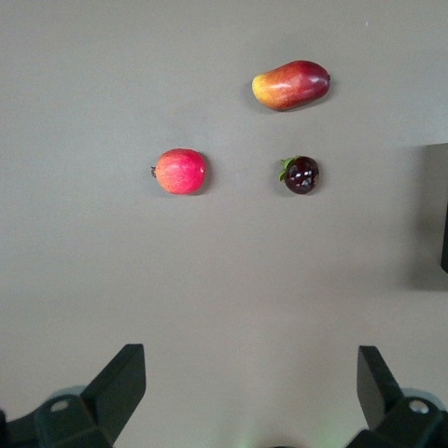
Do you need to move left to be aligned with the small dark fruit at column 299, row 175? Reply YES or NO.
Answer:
NO
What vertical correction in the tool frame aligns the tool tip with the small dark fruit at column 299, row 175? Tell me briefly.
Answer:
Should be 110 mm up.
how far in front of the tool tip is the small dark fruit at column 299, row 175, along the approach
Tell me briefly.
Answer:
Still 419 mm.
